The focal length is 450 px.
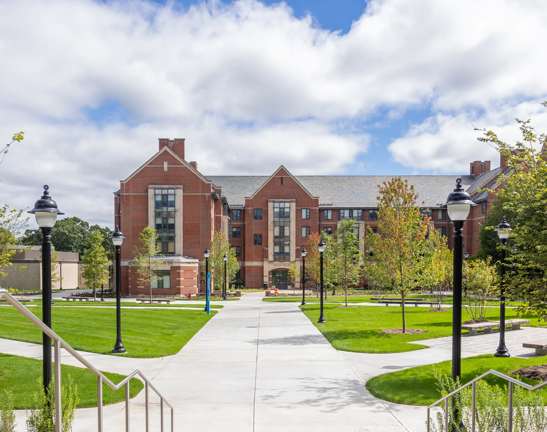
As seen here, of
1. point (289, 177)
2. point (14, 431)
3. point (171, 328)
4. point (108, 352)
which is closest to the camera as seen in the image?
point (14, 431)

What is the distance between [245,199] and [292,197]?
738 centimetres

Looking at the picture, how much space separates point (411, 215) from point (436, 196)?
177 ft

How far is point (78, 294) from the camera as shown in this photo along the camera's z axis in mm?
53812

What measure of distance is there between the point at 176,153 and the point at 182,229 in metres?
11.1

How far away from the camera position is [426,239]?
75.4 feet

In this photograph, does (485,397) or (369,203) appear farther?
(369,203)

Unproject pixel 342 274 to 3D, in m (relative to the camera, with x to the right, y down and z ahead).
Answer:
(5.66, 4.85, 37.12)

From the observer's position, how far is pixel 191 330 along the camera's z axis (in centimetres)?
2123

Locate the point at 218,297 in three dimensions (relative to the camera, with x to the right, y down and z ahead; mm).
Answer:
(-5849, 8723, 48062)

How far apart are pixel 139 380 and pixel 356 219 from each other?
59.6 meters

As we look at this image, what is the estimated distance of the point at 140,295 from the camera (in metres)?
50.7

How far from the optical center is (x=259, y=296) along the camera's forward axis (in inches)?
2108

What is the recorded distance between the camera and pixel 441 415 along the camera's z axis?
7.16 metres

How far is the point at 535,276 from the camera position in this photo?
11.0m

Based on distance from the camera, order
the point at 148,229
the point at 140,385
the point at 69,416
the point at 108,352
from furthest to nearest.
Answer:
the point at 148,229
the point at 108,352
the point at 140,385
the point at 69,416

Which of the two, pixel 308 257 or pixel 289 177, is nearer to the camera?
pixel 308 257

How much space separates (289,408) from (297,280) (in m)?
55.4

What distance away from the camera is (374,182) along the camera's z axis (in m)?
74.2

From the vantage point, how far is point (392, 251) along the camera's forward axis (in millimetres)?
20250

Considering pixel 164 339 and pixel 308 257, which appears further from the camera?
pixel 308 257

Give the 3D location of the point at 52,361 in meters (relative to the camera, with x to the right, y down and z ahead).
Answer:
(-5.17, 3.40, 10.52)

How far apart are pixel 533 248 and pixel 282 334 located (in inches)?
477
